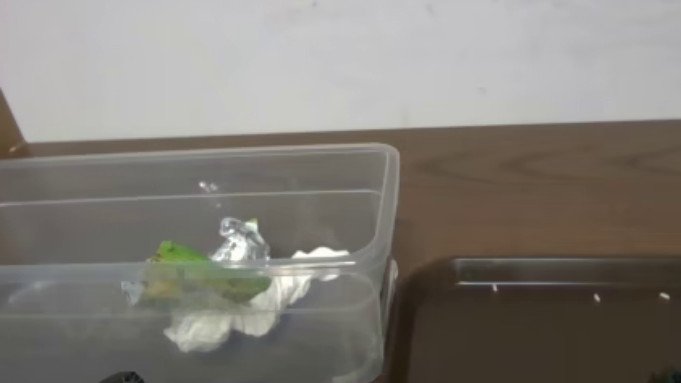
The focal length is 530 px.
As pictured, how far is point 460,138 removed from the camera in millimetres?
569

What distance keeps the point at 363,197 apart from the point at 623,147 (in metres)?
0.306

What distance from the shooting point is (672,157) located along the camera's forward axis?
475 mm

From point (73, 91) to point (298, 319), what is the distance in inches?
19.84

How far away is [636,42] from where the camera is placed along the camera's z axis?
515 mm

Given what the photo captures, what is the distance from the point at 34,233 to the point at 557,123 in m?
0.509

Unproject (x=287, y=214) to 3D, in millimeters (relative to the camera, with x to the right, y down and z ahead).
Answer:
(-37, 17, 386)

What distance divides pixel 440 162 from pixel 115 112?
1.282 ft

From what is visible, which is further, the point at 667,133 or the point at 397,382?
the point at 667,133

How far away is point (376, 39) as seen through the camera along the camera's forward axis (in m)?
0.560

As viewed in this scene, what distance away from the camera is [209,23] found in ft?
1.910

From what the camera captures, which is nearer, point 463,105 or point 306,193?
point 306,193

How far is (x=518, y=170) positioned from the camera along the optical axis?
19.37 inches

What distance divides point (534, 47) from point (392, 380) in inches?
15.45

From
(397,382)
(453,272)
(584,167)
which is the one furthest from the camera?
(584,167)

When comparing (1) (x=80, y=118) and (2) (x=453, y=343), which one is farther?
(1) (x=80, y=118)

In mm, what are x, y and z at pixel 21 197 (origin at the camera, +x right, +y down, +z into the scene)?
(-232, 5, 412)

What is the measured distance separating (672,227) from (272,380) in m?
0.320

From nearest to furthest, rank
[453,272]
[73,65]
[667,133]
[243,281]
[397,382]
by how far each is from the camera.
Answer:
[243,281] → [397,382] → [453,272] → [667,133] → [73,65]

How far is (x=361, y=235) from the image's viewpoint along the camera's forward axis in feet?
1.271

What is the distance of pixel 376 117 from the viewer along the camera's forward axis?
1.977 feet

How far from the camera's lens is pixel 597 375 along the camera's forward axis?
0.277m

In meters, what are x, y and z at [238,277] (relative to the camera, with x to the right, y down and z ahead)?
(-0.049, 0.042, 0.263)
